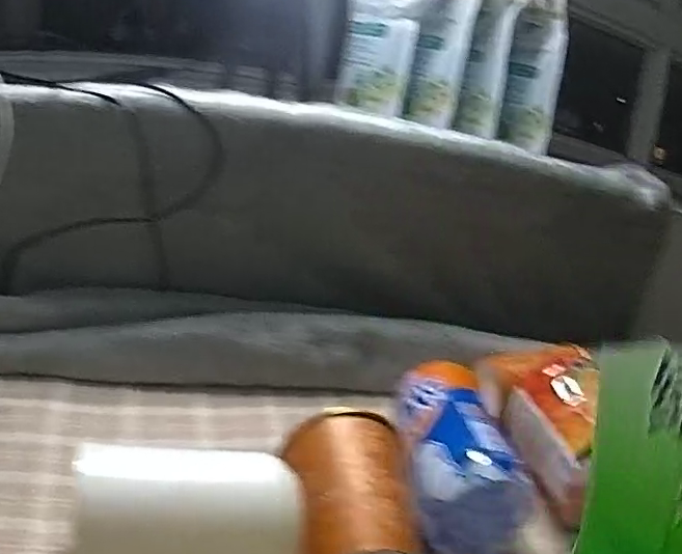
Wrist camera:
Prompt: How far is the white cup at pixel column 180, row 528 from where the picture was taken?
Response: 0.230 m

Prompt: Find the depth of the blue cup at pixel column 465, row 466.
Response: 0.317 m

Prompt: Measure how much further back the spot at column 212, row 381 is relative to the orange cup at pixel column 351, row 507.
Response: 0.169 m

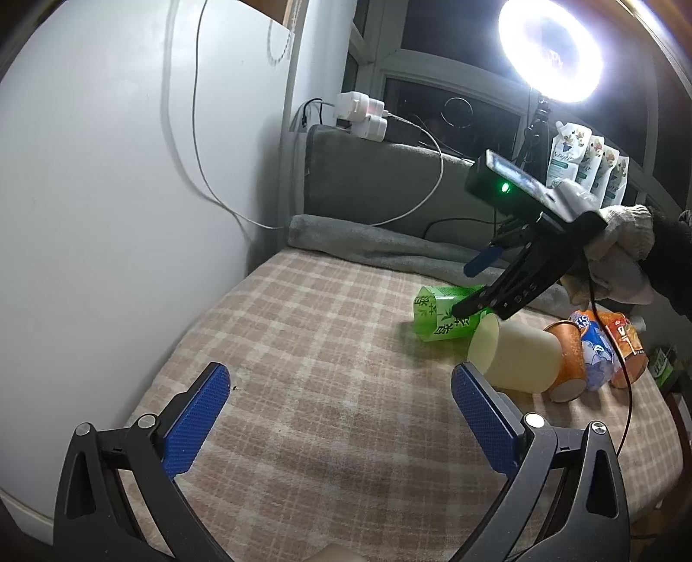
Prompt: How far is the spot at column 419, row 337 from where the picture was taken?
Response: 0.298 m

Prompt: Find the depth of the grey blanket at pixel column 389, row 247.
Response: 0.412 m

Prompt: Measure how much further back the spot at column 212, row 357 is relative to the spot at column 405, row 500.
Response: 0.090 m

